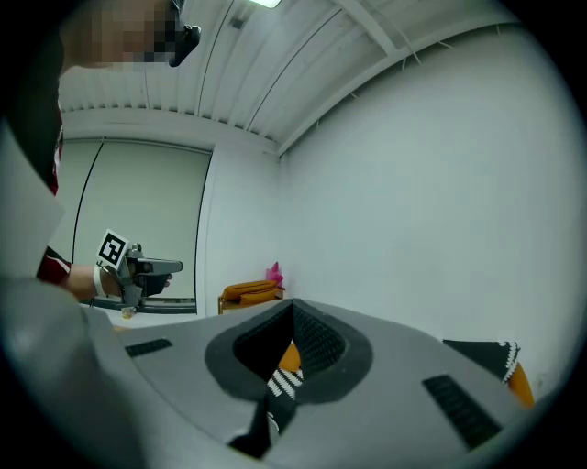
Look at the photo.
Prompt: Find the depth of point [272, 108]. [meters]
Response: 1.34 m

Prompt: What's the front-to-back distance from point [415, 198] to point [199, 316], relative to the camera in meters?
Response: 0.52 m

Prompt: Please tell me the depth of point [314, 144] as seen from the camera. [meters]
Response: 1.52 m

